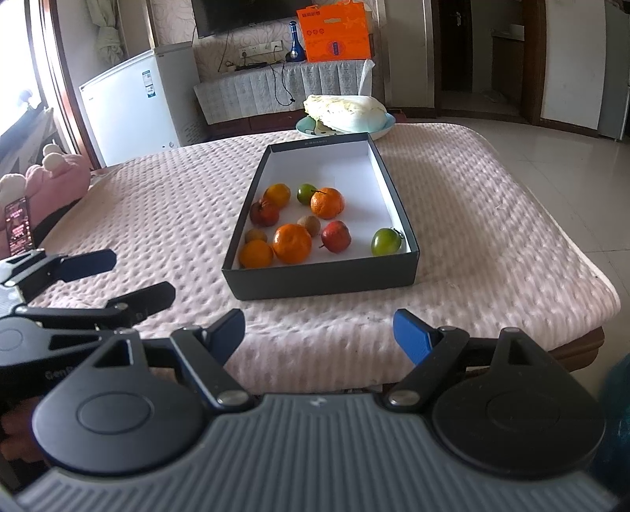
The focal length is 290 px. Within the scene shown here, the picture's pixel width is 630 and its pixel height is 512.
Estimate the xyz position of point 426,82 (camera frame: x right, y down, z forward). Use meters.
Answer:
(0.805, -1.204, 1.872)

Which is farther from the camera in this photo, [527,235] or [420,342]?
[527,235]

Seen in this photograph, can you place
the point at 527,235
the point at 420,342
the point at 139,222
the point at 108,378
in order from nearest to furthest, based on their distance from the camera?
the point at 108,378
the point at 420,342
the point at 527,235
the point at 139,222

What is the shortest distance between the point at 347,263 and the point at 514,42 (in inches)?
127.68

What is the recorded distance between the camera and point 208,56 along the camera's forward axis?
190.6cm

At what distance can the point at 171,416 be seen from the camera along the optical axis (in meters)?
0.045

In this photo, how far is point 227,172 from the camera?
0.518m

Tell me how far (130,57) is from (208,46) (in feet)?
2.750

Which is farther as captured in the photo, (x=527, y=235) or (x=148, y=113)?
(x=148, y=113)

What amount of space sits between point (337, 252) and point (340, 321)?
92mm

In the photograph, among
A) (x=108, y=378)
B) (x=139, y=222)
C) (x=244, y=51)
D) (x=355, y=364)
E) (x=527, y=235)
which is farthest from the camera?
(x=244, y=51)

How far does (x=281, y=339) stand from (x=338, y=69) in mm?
1773

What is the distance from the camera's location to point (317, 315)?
25.0cm

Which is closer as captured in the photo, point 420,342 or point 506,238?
point 420,342

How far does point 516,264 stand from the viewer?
0.251 m

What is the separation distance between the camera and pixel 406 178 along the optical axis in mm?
419

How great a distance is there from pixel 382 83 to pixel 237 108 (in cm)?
108.0

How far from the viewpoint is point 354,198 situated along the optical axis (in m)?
0.388

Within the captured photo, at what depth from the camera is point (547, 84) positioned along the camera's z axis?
1615 mm

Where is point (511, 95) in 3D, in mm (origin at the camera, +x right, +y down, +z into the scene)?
(2026, -1547, 2313)

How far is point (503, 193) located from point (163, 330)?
1.504 feet

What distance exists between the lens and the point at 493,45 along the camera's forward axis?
7.642 feet

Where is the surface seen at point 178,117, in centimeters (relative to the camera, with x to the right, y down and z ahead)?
(-98.3, -86.7, 173.5)
